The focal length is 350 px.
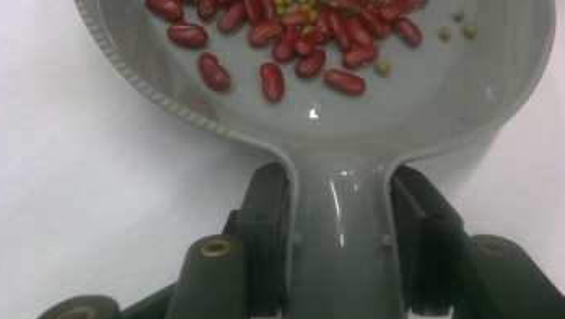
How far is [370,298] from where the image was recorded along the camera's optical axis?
0.07m

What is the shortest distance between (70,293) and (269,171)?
0.07 m

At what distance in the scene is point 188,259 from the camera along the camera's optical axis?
0.07 meters

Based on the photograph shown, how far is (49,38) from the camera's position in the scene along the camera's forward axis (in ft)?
0.46

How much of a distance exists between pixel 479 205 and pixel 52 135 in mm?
159

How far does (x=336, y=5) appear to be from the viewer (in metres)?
0.14

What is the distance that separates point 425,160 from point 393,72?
3.8 centimetres

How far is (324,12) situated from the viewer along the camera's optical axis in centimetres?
14.5

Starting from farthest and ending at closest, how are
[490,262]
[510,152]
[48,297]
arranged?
[510,152] → [48,297] → [490,262]

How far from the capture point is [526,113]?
0.492 ft

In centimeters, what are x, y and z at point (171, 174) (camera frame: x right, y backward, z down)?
(-3.9, -12.7, 0.6)

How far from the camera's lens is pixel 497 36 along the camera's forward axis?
0.14 metres

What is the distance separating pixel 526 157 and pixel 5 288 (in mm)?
193

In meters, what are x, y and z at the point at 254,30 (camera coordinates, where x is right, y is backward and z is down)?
(-0.010, -0.134, -0.048)

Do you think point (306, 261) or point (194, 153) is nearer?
point (306, 261)

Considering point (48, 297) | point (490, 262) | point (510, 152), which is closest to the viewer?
point (490, 262)

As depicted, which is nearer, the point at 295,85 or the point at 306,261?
the point at 306,261

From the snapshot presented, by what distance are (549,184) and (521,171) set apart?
13 millimetres

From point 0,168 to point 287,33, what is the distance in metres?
0.11

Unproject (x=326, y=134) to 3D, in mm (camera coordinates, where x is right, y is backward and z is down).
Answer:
(15, -122, -9)

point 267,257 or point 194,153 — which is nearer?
point 267,257

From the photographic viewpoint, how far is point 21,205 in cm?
11.8

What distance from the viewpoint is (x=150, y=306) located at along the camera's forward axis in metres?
0.07
